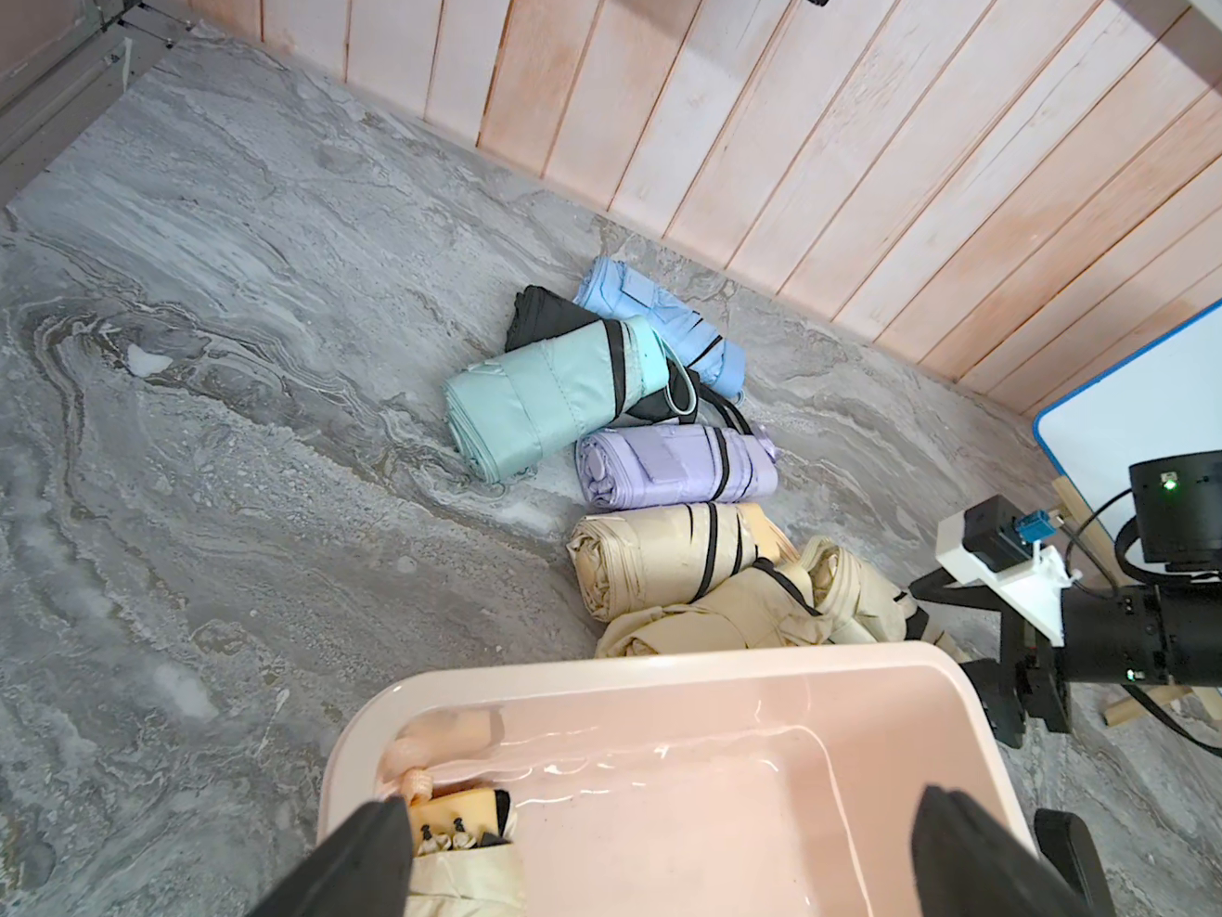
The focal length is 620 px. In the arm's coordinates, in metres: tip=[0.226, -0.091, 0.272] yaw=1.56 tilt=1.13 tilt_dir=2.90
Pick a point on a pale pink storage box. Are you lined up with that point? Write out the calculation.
Pale pink storage box: at (713, 782)
Spot straight below the gripper: (437, 889)
Error right in the picture ≈ 0.158 m
Error up in the picture ≈ 0.056 m
Picture right, in the arm's axes = (cos(yaw), sin(yaw)) = (cos(1.56), sin(1.56)) = (0.011, 1.000)
Picture up, in the arm's axes = (-sin(yaw), cos(yaw)) = (-1.000, 0.011)
Move = error right * picture right + error up * picture up = 0.158 * (0.011, 1.000) + 0.056 * (-1.000, 0.011) = (-0.054, 0.159) m
New position = tip + move = (0.226, -0.091) + (-0.054, 0.159) = (0.172, 0.068) m
Length of the move = sqrt((-0.054)^2 + 0.159^2) = 0.168 m
Lined up (within 0.02 m)? 0.168 >= 0.02, so no
